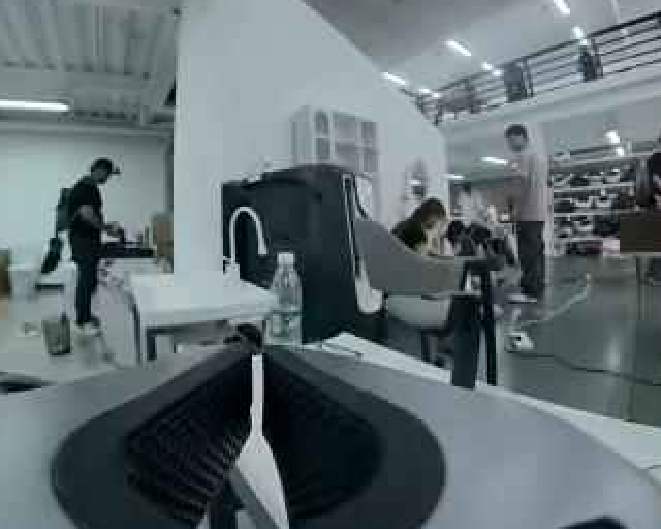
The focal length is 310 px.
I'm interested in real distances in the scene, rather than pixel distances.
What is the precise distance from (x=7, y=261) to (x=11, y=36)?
3020mm

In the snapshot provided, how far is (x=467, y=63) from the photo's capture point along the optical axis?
5.75 meters

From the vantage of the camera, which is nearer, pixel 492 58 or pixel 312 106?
pixel 312 106

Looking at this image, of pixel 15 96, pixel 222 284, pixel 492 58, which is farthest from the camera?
pixel 492 58

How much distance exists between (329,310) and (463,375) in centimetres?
108.4

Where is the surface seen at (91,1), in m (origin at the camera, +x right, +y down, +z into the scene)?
(-1.538, -1.710, 1.183)

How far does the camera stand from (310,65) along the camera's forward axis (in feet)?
8.97

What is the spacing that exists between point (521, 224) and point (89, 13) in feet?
13.68

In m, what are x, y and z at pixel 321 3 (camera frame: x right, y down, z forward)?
(0.058, -5.112, 4.849)

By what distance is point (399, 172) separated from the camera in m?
3.62

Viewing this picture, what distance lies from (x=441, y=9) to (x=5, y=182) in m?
8.28

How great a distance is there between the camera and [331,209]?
59.46 inches

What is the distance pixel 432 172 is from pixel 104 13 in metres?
4.18

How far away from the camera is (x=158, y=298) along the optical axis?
0.96 meters

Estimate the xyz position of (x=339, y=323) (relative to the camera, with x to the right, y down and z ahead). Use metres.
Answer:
(0.049, 0.292, 1.595)

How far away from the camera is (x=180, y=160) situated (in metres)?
1.50

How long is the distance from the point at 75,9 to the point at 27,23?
0.54m

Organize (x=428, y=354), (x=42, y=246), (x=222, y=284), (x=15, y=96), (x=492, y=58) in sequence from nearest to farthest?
1. (x=222, y=284)
2. (x=428, y=354)
3. (x=15, y=96)
4. (x=42, y=246)
5. (x=492, y=58)

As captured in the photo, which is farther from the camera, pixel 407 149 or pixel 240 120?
pixel 407 149

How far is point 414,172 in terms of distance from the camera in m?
3.82

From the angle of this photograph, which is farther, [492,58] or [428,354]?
[492,58]

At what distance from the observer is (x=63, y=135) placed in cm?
311.1

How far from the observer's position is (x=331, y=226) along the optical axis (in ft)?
4.98
